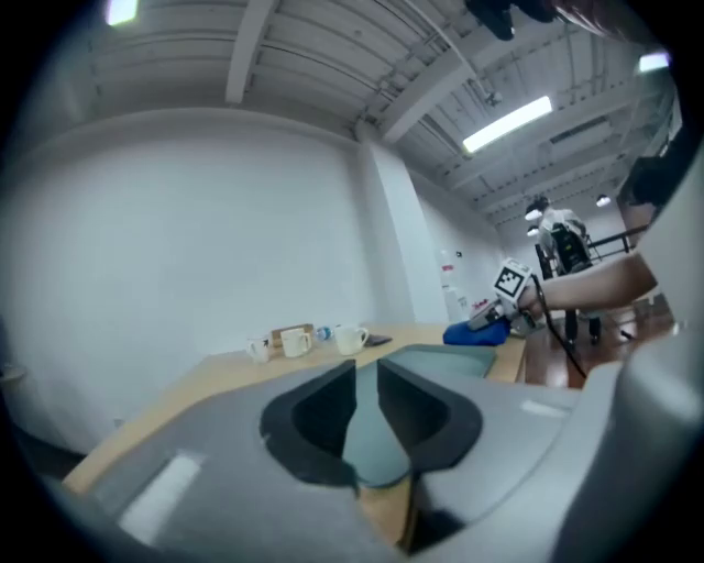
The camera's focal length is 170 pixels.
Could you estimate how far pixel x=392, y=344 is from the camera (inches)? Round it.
The camera is 21 in from pixel x=392, y=344.
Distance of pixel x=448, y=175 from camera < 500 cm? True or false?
True
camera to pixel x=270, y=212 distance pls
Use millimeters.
The depth is 1002 mm.
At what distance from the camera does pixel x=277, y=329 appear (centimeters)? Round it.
Maybe 86 cm.
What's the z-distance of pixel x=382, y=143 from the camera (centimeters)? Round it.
About 161 cm.
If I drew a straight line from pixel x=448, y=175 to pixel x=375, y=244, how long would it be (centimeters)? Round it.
Roughly 277 cm in a straight line.
